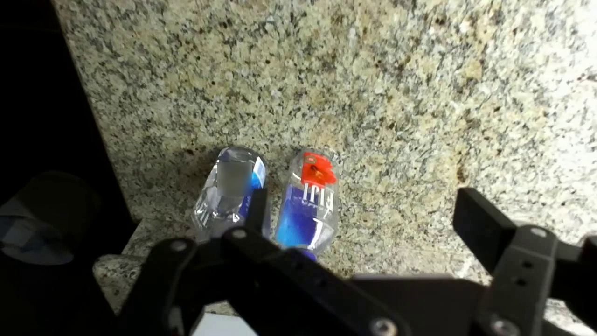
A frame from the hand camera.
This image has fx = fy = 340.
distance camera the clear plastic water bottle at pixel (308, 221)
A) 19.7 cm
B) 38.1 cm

B

